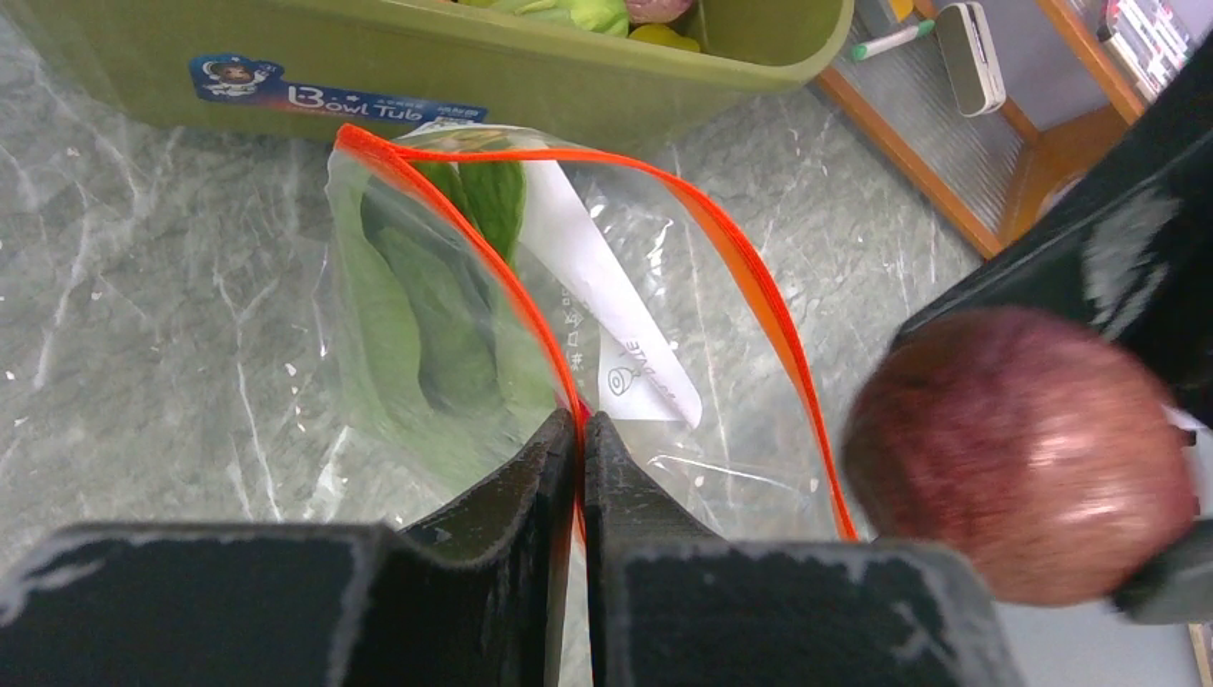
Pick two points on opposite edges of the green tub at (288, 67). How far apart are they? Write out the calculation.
True size ≈ 33.3 cm
Edge pixels: (62, 75), (816, 75)
Size in pixels = 816 − 62 = 754 px
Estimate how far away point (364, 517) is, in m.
0.326
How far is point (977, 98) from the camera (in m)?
0.584
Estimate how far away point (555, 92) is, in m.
0.278
